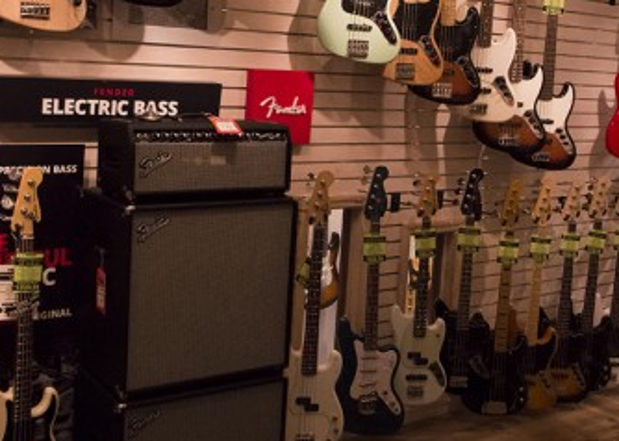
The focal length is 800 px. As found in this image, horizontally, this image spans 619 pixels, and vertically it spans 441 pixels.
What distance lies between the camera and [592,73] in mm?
4452

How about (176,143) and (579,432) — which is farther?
(579,432)

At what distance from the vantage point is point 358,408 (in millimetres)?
3451

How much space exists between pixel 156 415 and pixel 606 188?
2634 mm

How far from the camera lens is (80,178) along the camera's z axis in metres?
2.66

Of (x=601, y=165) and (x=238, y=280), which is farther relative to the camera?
(x=601, y=165)

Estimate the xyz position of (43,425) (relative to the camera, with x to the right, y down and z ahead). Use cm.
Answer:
(-85, 66, 255)

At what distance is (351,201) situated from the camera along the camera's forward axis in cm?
346

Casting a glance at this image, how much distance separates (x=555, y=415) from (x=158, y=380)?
232 centimetres

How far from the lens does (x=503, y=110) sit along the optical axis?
357 centimetres

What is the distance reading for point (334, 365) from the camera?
319 centimetres

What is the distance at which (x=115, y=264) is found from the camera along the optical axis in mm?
2391

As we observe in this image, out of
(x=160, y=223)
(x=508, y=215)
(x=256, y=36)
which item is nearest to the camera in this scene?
(x=160, y=223)

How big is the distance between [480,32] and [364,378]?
1.55 metres

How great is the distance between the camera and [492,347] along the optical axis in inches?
154

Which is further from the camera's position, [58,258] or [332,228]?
[332,228]

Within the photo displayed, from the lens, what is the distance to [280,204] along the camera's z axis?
2645 mm

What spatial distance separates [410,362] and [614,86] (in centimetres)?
203

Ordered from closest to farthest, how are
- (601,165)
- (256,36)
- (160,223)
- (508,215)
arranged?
1. (160,223)
2. (256,36)
3. (508,215)
4. (601,165)

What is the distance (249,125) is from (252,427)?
3.27ft

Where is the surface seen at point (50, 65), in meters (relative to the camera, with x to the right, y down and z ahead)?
(-0.87, -0.52, 2.58)

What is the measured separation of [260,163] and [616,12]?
9.04 ft

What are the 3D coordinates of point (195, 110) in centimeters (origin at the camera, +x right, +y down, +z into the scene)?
(-42, -41, 293)
